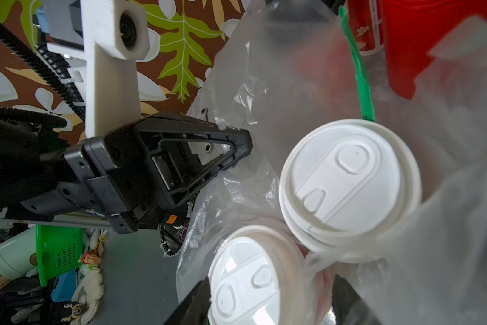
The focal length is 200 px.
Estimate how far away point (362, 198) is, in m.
0.114
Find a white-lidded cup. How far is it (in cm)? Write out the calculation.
Position in the image: (351, 185)
Edge pixels: (304, 245), (391, 131)
Apparent span = sqrt((391 - 304)^2 + (245 - 131)^2) = 143 px
Real span ≈ 8.5 cm
Distance = focal length * real span / apparent span = 200 * 8.5 / 143 = 11.9 cm
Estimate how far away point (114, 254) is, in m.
0.639
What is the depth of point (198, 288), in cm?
8.7
